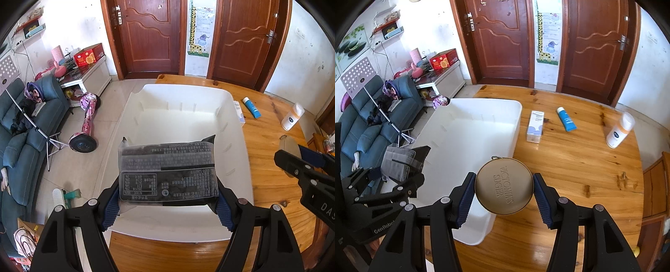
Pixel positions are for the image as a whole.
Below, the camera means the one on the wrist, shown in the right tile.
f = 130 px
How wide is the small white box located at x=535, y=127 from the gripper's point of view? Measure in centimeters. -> 3.6 cm
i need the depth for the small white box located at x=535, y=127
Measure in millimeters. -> 314 mm
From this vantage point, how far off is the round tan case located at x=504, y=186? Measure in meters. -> 0.105 m
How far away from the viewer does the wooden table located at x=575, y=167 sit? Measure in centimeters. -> 27.6 cm
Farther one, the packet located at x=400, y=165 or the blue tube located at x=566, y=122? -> The blue tube
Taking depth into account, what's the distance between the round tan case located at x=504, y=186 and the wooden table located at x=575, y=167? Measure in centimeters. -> 24.6 cm
